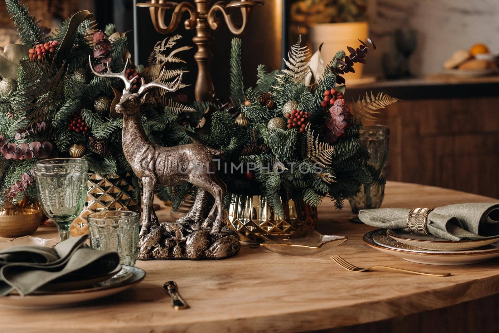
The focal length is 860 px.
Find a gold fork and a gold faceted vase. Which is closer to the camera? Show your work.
Gold fork: pixel (359, 269), depth ~ 141.6 cm
Gold faceted vase: pixel (267, 218), depth ~ 158.9 cm
Compare the depths: 141.6 < 158.9
Closer: gold fork
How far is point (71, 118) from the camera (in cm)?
159.7
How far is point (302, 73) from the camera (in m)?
1.62
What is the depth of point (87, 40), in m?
1.65
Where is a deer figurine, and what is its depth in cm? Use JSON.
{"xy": [169, 173], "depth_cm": 150.1}
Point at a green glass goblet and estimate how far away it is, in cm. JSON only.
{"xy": [62, 190], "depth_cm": 144.3}
